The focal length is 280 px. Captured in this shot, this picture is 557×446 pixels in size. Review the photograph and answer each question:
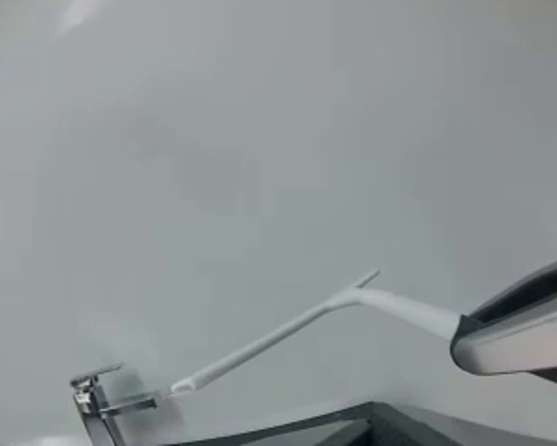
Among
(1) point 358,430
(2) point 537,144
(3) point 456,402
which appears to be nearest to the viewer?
(1) point 358,430

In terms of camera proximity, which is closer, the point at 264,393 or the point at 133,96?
the point at 264,393

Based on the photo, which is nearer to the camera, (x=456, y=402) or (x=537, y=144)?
(x=456, y=402)

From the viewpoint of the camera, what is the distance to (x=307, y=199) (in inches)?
19.60

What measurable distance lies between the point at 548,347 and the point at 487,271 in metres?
0.464

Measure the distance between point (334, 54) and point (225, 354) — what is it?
2.001 ft

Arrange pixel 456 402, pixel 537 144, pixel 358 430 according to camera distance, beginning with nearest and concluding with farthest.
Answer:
pixel 358 430 < pixel 456 402 < pixel 537 144

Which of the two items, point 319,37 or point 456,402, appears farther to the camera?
point 319,37

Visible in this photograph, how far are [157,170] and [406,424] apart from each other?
54.6 cm

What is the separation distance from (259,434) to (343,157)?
0.526 metres

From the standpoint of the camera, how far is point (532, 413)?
36.5 centimetres

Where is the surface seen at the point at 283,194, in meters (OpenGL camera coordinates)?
(0.007, 0.050, -0.502)

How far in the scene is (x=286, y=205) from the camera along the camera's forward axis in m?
0.499

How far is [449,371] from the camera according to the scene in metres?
0.420

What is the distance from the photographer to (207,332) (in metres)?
0.479

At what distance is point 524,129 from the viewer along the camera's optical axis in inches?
19.17

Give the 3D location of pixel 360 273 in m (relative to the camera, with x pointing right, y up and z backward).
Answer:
(0.142, -0.088, -0.469)

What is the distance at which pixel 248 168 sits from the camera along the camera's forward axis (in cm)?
51.3

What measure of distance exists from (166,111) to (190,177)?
0.145 metres

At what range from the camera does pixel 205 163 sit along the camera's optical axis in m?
0.519

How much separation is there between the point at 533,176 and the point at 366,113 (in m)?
0.417

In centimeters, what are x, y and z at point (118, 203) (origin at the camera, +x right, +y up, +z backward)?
(-29.2, 4.2, -51.7)

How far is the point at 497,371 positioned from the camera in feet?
0.339
